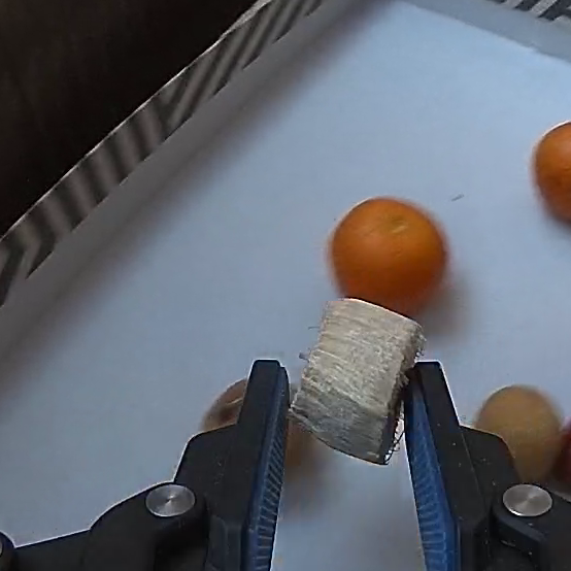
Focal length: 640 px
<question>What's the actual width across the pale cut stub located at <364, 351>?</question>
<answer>About 1.7 cm.</answer>
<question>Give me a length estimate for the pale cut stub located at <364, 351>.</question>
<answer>About 2.8 cm.</answer>
